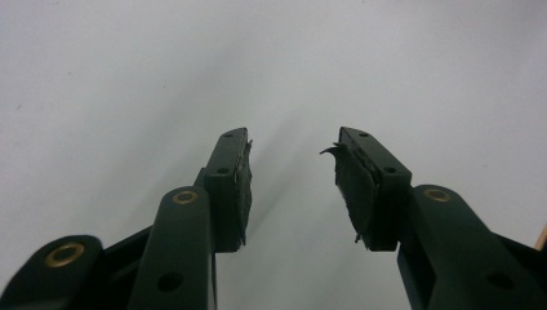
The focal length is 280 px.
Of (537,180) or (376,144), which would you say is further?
(537,180)

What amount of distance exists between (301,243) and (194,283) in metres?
0.105

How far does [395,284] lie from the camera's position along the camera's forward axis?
150 mm

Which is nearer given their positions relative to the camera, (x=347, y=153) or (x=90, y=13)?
(x=347, y=153)

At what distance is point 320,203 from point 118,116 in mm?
118

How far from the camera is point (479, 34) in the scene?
0.576 ft

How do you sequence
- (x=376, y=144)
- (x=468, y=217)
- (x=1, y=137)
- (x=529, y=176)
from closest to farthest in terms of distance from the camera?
(x=468, y=217)
(x=376, y=144)
(x=1, y=137)
(x=529, y=176)

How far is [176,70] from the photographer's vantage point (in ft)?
0.508

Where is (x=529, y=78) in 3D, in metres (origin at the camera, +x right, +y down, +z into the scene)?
(0.160, -0.048, 0.174)

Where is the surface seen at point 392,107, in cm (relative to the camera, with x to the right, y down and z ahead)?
(7.0, -2.8, 16.4)

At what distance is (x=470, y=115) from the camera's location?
0.168 meters

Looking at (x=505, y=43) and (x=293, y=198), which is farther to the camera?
(x=505, y=43)

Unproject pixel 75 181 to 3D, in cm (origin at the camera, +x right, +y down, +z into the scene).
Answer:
(-10.2, 1.3, 14.3)

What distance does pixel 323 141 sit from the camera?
0.157 m

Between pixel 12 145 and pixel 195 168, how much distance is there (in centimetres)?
9.3

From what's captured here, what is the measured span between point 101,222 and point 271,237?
0.087m

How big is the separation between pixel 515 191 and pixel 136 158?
21.7 centimetres

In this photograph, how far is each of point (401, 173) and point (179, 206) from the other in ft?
0.196

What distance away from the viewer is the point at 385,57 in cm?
16.8

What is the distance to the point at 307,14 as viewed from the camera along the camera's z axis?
16.6cm

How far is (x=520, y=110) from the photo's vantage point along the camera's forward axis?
17.1 centimetres

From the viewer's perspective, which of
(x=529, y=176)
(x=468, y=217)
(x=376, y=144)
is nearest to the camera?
(x=468, y=217)

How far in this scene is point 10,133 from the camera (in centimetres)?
14.3
